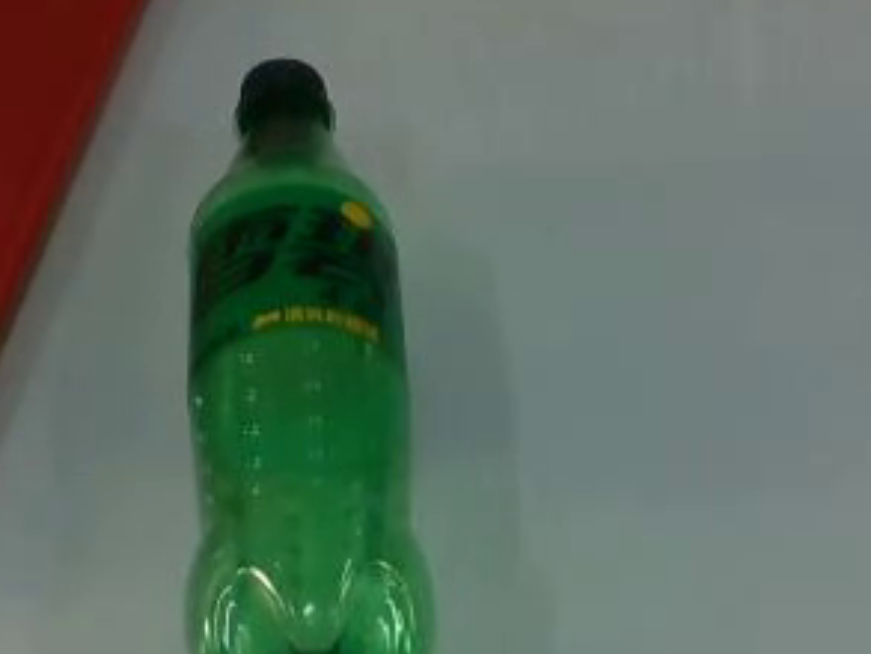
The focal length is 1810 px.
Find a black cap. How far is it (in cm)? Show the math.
Location: (277, 87)
Edges: (239, 99), (325, 90)
Apparent span = sqrt((325 - 239)^2 + (99 - 90)^2) = 86 px
True span: about 2.7 cm
Distance from the camera = focal length * true span / apparent span = 1810 * 2.7 / 86 = 56.8 cm
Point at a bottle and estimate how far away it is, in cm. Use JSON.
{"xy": [310, 607], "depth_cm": 43.7}
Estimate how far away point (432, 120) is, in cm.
62.8
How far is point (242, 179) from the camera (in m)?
0.527
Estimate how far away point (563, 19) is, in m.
0.666
